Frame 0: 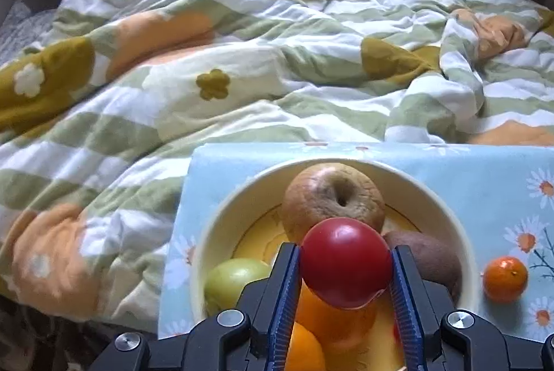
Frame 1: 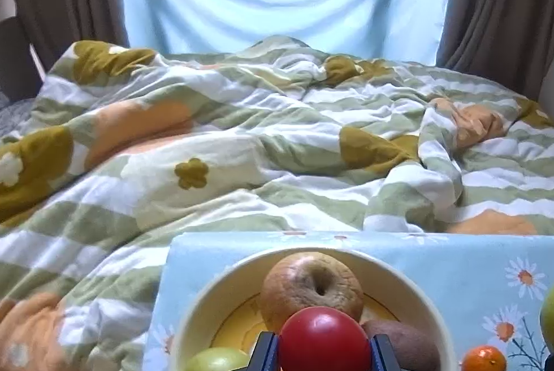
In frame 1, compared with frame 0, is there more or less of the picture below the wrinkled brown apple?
less
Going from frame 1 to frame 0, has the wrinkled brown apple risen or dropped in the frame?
risen
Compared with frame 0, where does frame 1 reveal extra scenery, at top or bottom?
top
